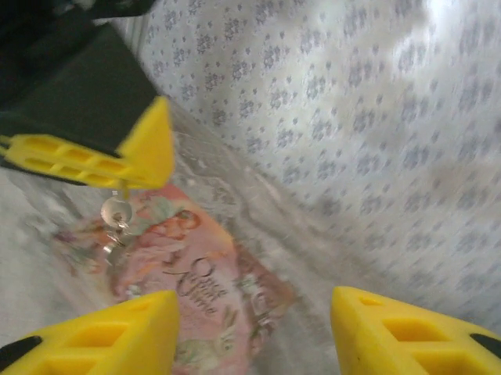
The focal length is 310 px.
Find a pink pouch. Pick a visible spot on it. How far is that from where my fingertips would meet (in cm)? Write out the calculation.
Where the fingertips would meet: at (255, 303), depth ≈ 9.3 cm
Pink pouch: at (233, 302), depth ≈ 35.4 cm
Ahead = object depth − fingertip depth = 35.4 − 9.3 = 26.1 cm
Right of the fingertips ≈ -2.2 cm
Down from the fingertips ≈ 9.8 cm
Straight-line distance = √(ahead² + right² + down²) = √(26.1² + (-2.2)² + 9.8²) = 28.0 cm
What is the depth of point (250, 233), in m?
0.570
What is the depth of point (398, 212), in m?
0.609
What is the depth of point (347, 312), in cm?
7.9
